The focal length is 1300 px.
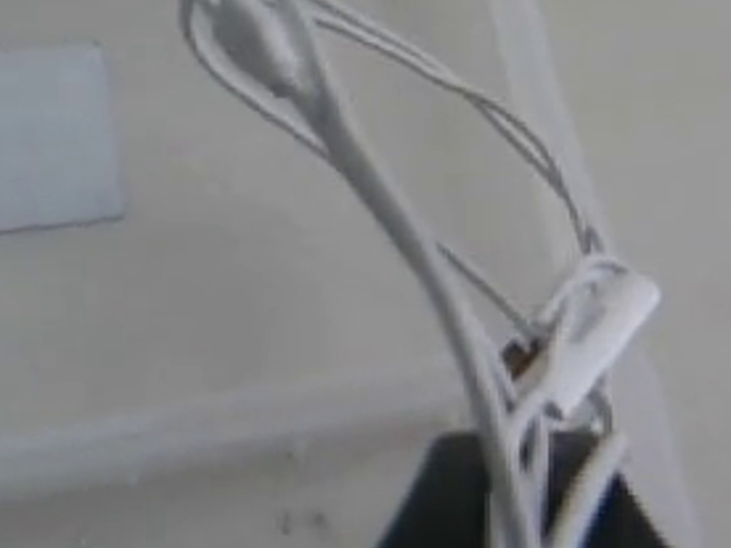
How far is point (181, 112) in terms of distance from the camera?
0.219 m

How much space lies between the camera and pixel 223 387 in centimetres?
20.5

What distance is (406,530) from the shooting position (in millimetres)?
98

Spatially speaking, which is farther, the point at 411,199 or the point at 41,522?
the point at 411,199

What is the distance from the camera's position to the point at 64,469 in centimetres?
19.6

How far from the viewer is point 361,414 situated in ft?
0.682

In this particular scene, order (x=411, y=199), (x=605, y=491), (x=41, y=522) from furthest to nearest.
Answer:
(x=411, y=199), (x=41, y=522), (x=605, y=491)

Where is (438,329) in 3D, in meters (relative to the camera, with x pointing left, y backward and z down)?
(-0.012, -0.215, 0.009)

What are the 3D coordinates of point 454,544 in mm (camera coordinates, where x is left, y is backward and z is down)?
(-6, -95, 19)

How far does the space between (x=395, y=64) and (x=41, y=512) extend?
9.5 centimetres

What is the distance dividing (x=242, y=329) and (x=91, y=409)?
0.083ft

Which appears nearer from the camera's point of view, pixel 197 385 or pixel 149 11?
pixel 197 385

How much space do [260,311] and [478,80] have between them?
0.197 ft

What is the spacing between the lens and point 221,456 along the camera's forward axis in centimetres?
20.1

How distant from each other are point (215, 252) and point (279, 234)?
11 millimetres

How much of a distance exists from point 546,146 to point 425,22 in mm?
33

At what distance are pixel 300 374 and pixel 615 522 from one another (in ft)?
0.376

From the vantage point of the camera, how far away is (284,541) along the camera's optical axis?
199 millimetres

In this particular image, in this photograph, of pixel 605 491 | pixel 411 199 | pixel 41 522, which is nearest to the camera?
pixel 605 491

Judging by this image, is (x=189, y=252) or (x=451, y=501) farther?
(x=189, y=252)

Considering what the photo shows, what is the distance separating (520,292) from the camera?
0.221 meters

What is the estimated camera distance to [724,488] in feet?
0.714

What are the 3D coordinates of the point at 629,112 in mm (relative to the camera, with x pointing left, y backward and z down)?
(-49, -240, -30)
